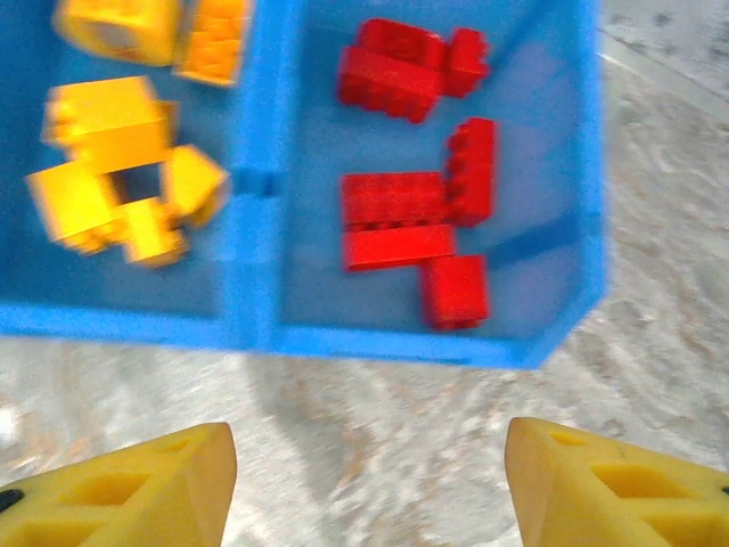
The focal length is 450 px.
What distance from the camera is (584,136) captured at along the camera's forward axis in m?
0.203

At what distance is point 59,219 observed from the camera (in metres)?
0.231

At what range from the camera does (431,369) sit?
0.941 ft

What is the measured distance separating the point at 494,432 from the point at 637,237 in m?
0.179

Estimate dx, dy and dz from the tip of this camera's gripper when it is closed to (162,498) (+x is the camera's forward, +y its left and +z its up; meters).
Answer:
(-0.029, 0.031, 0.003)

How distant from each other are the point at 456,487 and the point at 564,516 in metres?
0.232

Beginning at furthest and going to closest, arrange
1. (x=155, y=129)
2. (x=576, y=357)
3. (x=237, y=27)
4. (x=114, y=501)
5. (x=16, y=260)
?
(x=576, y=357)
(x=237, y=27)
(x=16, y=260)
(x=155, y=129)
(x=114, y=501)

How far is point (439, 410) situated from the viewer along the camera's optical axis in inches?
11.16

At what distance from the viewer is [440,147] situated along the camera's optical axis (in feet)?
1.011

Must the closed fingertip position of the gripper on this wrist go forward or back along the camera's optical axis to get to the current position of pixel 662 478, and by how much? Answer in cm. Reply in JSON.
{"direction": "back", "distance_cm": 2.6}

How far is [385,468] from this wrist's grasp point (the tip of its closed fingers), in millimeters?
198

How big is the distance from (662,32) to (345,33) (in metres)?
0.257

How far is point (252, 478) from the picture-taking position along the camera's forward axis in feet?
0.852

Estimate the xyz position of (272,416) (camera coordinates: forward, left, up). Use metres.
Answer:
(0.267, 0.056, -0.086)

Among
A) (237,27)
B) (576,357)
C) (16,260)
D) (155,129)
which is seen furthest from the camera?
(576,357)

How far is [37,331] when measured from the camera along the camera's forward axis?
20.6 centimetres

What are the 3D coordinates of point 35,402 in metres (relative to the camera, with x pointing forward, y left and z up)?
(0.248, 0.186, -0.073)

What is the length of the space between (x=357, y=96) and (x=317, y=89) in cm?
3.0

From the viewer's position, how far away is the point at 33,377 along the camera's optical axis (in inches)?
9.82

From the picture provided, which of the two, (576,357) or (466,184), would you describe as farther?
(576,357)

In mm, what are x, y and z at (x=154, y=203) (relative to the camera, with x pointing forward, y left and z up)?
(242, 116, 39)

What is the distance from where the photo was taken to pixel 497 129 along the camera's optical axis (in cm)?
29.0

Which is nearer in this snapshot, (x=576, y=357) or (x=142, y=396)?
(x=142, y=396)

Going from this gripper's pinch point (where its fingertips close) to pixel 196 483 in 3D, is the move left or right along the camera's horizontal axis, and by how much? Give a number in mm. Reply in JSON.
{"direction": "left", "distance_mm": 30}

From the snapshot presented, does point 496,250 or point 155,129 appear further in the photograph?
point 496,250

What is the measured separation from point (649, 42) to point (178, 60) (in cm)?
36.6

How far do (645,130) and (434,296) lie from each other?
0.757ft
